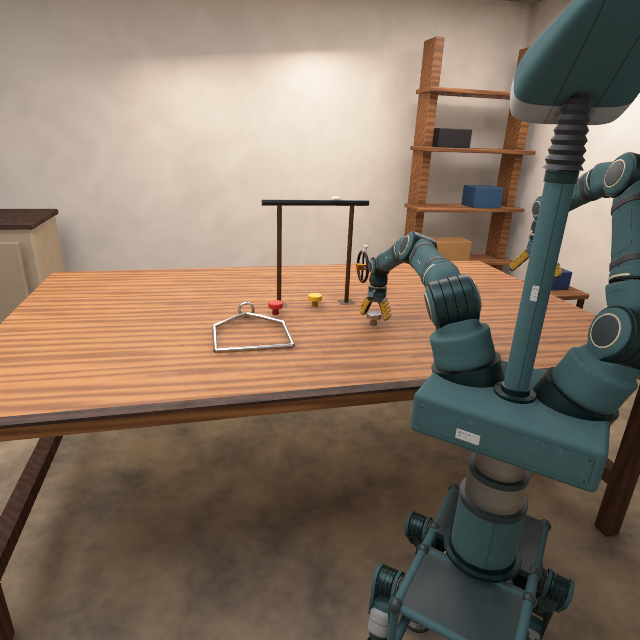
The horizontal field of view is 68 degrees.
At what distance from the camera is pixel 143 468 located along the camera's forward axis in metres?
2.242

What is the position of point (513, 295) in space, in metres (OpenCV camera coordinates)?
(0.929, -0.118, 2.266)

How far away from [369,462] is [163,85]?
327.1cm

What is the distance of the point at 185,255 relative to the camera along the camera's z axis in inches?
167.64

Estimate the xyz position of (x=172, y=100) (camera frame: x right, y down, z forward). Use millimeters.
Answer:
(-1183, -1760, 3787)

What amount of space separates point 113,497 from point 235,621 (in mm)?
828

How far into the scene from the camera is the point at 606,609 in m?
1.650

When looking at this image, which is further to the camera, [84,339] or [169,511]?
[169,511]

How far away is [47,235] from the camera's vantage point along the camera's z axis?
11.301ft

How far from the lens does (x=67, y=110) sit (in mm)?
3645

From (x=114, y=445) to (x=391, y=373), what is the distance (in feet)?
5.358

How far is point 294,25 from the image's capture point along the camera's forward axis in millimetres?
3796

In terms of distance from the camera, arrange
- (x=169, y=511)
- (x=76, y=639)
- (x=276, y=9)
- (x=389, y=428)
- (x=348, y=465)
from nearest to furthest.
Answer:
(x=76, y=639)
(x=169, y=511)
(x=348, y=465)
(x=389, y=428)
(x=276, y=9)

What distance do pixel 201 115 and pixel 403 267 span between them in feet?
7.650

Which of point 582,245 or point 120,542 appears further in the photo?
point 582,245

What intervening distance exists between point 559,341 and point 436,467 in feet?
3.005

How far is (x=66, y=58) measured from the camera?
352.4cm

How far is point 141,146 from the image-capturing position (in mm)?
3855

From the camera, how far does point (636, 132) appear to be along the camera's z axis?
10.708ft

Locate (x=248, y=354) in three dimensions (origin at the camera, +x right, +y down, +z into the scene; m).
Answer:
(-0.237, 0.114, 1.565)

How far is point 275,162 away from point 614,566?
363.2 centimetres

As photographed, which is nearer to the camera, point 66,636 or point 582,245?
point 66,636

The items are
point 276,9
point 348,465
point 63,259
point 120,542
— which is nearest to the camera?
point 120,542
